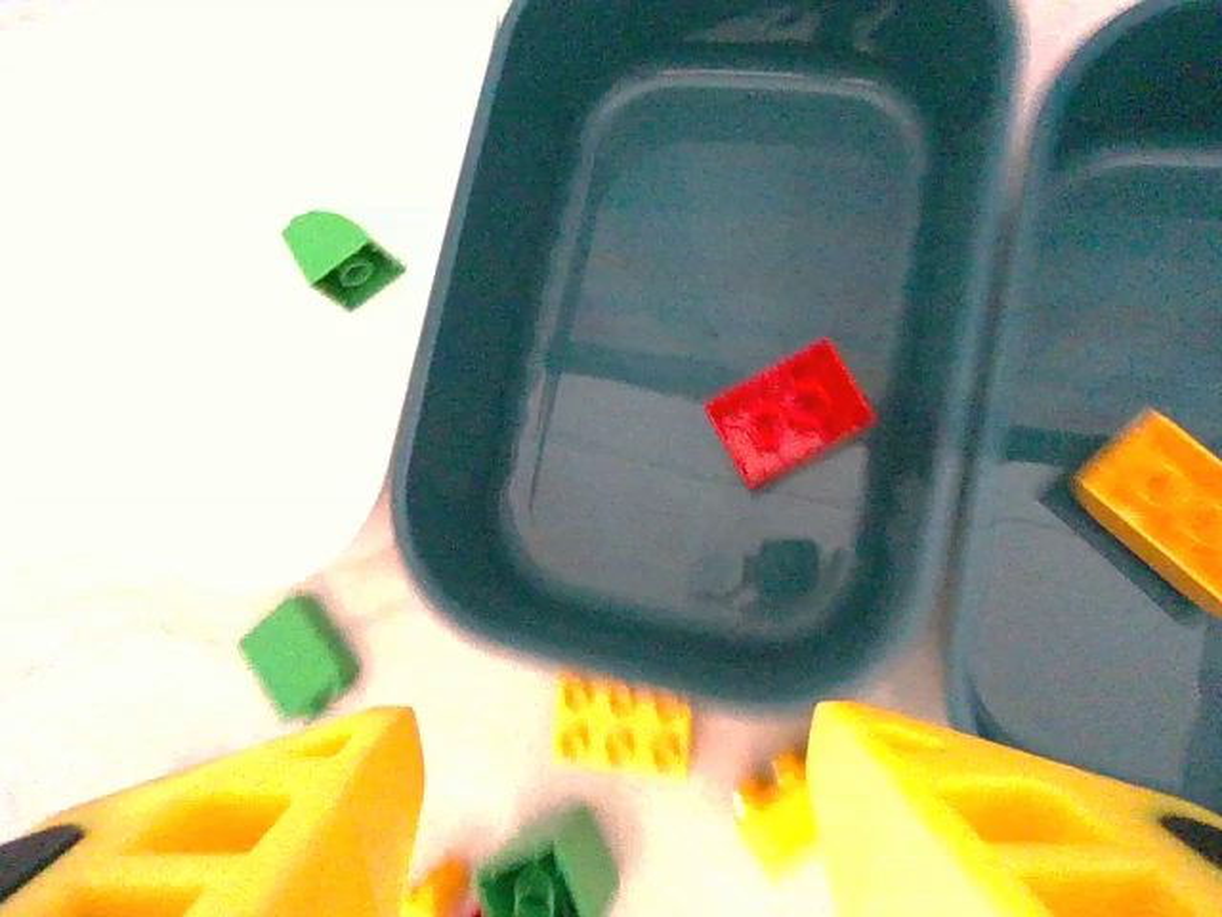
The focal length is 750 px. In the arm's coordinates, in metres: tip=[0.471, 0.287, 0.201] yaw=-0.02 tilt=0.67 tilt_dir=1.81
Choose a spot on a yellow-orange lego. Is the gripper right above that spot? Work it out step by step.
Yellow-orange lego: at (613, 726)
Going straight down, the gripper lands at: (704, 656)
Offset right in the image ≈ -0.034 m
Offset up in the image ≈ -0.025 m
Image right, in the arm's axes = (cos(yaw), sin(yaw)) = (cos(-0.02), sin(-0.02)) = (1.000, -0.020)
Image up, in the arm's axes = (-sin(yaw), cos(yaw)) = (0.020, 1.000)
Move = offset right × image right + offset up × image up = -0.034 × (1.000, -0.020) + (-0.025) × (0.020, 1.000) = (-0.035, -0.024) m
New position = tip + move = (0.471, 0.287) + (-0.035, -0.024) = (0.436, 0.263) m
Length of the move = √((-0.035)² + (-0.024)²) = 0.042 m
Lined up (within 0.02 m)? 0.042 ≥ 0.02, so no
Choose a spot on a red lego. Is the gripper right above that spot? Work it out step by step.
Red lego: at (791, 411)
Going straight down, the gripper lands at: (704, 656)
Offset right in the image ≈ 0.031 m
Offset up in the image ≈ 0.081 m
Image right, in the arm's axes = (cos(yaw), sin(yaw)) = (cos(-0.02), sin(-0.02)) = (1.000, -0.020)
Image up, in the arm's axes = (-sin(yaw), cos(yaw)) = (0.020, 1.000)
Move = offset right × image right + offset up × image up = 0.031 × (1.000, -0.020) + 0.081 × (0.020, 1.000) = (0.033, 0.080) m
New position = tip + move = (0.471, 0.287) + (0.033, 0.080) = (0.504, 0.367) m
Length of the move = √(0.033² + 0.080²) = 0.087 m
Lined up (within 0.02 m)? 0.087 ≥ 0.02, so no
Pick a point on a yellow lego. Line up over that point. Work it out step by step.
Yellow lego: at (1152, 486)
Going straight down, the gripper lands at: (704, 656)
Offset right in the image ≈ 0.138 m
Offset up in the image ≈ 0.051 m
Image right, in the arm's axes = (cos(yaw), sin(yaw)) = (cos(-0.02), sin(-0.02)) = (1.000, -0.020)
Image up, in the arm's axes = (-sin(yaw), cos(yaw)) = (0.020, 1.000)
Move = offset right × image right + offset up × image up = 0.138 × (1.000, -0.020) + 0.051 × (0.020, 1.000) = (0.139, 0.048) m
New position = tip + move = (0.471, 0.287) + (0.139, 0.048) = (0.610, 0.335) m
Length of the move = √(0.139² + 0.048²) = 0.147 m
Lined up to begin with (within 0.02 m)? 0.147 ≥ 0.02, so no
